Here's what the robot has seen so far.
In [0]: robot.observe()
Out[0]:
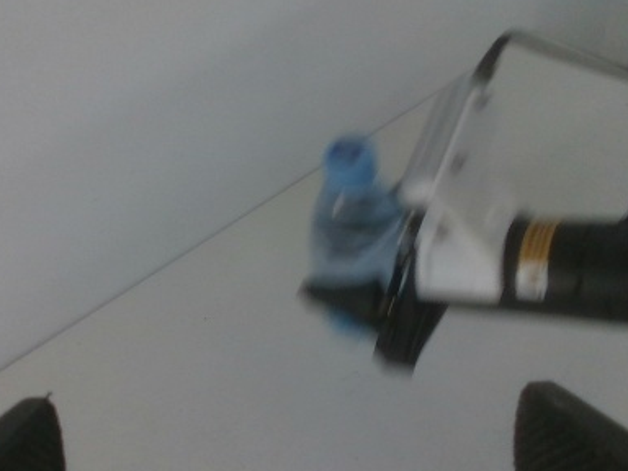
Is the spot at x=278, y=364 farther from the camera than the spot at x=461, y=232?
Yes.

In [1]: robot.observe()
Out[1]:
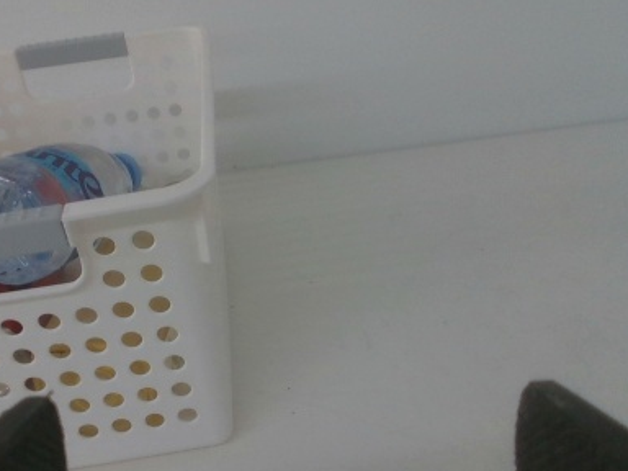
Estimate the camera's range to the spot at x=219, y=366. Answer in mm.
The spot at x=219, y=366 lies at roughly 331 millimeters from the camera.

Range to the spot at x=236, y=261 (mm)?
The spot at x=236, y=261 lies at roughly 516 millimeters from the camera.

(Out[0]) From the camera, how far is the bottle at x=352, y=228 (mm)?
From the lens, the bottle at x=352, y=228 is about 418 millimeters away.

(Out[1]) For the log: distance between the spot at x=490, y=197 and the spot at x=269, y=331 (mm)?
The distance from the spot at x=490, y=197 to the spot at x=269, y=331 is 215 millimeters.

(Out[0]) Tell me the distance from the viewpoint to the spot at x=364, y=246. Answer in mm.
The camera sees the spot at x=364, y=246 at a depth of 419 millimeters.

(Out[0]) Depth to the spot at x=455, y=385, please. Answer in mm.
The scene depth at the spot at x=455, y=385 is 581 millimeters.

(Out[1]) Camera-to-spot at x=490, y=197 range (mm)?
The distance from the camera to the spot at x=490, y=197 is 559 millimeters.

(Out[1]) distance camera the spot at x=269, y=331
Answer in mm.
From where the picture was taken, the spot at x=269, y=331 is about 438 millimeters away.

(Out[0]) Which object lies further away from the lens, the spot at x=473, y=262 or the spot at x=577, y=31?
Looking at the spot at x=473, y=262 and the spot at x=577, y=31, the one further back is the spot at x=577, y=31.

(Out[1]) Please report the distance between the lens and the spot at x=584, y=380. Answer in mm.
The spot at x=584, y=380 sits 375 millimeters from the camera.

